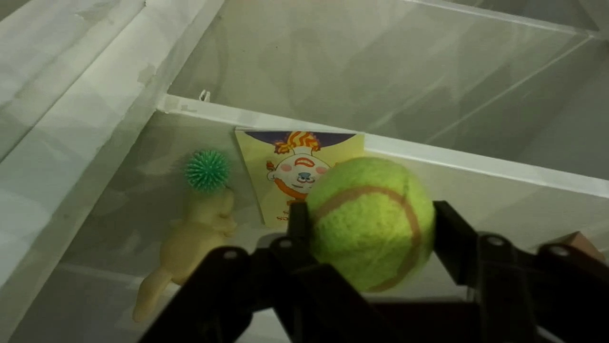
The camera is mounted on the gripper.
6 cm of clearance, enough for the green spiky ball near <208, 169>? yes
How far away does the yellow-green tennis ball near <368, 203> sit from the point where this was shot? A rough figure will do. 15 cm or so.
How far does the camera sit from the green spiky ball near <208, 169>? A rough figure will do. I'd say 29 cm.
